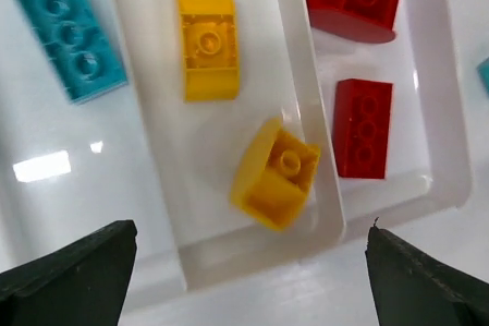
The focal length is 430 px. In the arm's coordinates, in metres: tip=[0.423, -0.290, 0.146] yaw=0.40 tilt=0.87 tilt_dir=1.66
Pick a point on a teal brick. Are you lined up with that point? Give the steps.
Teal brick: pixel (68, 31)
Going straight down, the gripper lands at: (190, 200)
Error right in the picture ≈ -0.065 m
Error up in the picture ≈ 0.089 m
Picture right, in the arm's axes = (cos(yaw), sin(yaw)) = (cos(0.40), sin(0.40)) = (0.921, 0.389)
Picture up, in the arm's axes = (-sin(yaw), cos(yaw)) = (-0.389, 0.921)
Move = error right × picture right + error up × picture up = -0.065 × (0.921, 0.389) + 0.089 × (-0.389, 0.921) = (-0.094, 0.057) m
New position = tip + move = (0.423, -0.290) + (-0.094, 0.057) = (0.329, -0.233) m
Distance to move = √((-0.094)² + 0.057²) = 0.110 m
Lined up (within 0.02 m)? 0.110 ≥ 0.02, so no
